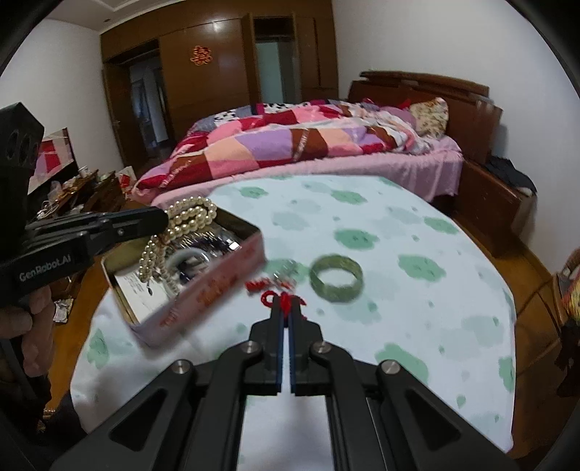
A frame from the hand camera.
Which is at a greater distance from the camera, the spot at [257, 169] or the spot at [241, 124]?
The spot at [241, 124].
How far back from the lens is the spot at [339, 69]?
Approximately 2.559 m.
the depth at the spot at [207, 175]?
Approximately 0.873 m.
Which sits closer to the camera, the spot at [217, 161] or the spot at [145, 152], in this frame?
The spot at [217, 161].
